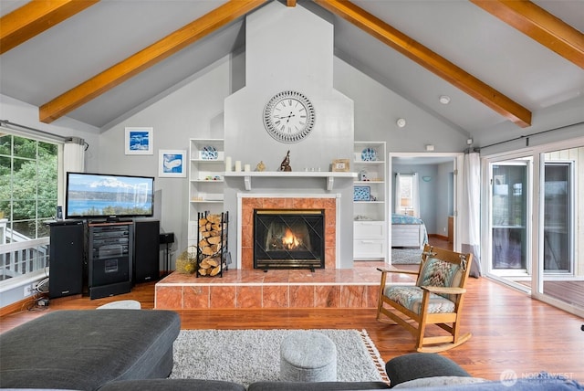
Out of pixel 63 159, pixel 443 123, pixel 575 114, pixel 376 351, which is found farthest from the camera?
pixel 443 123

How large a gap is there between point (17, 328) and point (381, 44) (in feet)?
15.9

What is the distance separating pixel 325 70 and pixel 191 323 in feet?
11.8

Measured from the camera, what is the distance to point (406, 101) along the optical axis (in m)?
5.01

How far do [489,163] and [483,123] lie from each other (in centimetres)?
68

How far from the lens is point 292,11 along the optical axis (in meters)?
3.99

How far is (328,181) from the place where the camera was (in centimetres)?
377

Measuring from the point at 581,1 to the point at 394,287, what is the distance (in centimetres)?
285

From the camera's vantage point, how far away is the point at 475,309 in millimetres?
3248

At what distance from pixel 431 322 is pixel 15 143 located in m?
4.84

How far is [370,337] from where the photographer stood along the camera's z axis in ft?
8.30

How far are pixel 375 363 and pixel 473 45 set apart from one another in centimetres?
345

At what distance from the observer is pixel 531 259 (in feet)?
12.7

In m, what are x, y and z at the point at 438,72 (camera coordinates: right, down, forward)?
(1.96, -1.64, 3.72)

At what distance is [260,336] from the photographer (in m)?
2.50

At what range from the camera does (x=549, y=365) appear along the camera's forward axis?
83.4 inches

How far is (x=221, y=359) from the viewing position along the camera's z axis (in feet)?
7.01

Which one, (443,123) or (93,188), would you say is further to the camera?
(443,123)

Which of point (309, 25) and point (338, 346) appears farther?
point (309, 25)

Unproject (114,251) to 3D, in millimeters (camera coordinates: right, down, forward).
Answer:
(-2333, 738, 3660)

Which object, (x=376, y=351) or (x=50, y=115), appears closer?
(x=376, y=351)

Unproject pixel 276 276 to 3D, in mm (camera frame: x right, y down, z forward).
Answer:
(-197, 996, 3434)

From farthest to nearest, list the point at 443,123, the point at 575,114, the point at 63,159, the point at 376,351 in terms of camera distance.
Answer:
1. the point at 443,123
2. the point at 63,159
3. the point at 575,114
4. the point at 376,351
